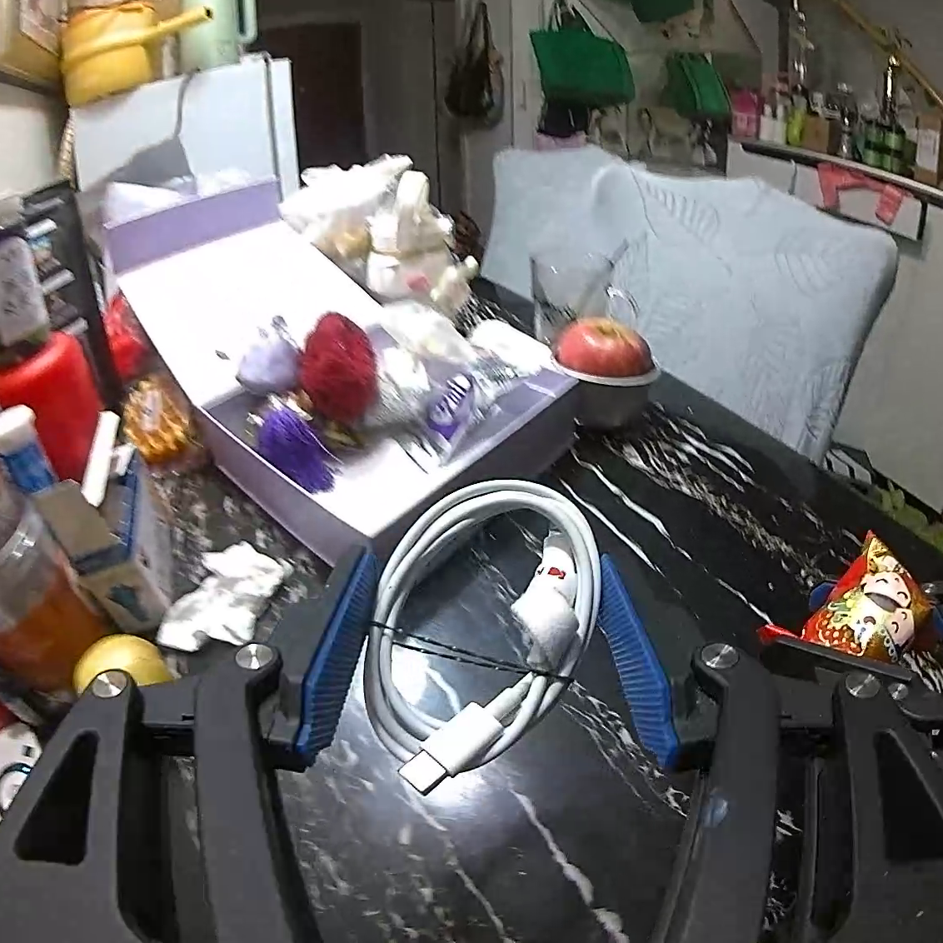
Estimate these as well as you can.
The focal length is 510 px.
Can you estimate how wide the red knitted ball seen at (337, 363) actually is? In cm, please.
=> Somewhere near 6.5 cm.
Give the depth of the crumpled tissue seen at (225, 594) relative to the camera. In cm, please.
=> Somewhere near 27.0 cm.
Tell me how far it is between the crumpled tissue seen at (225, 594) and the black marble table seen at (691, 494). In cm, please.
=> Approximately 33.3 cm.
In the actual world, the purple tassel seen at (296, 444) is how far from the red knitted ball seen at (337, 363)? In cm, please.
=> About 6.8 cm apart.
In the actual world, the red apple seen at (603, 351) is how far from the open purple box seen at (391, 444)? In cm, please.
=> Just about 18.9 cm.
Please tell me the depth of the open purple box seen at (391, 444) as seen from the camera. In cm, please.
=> Maybe 42.0 cm.
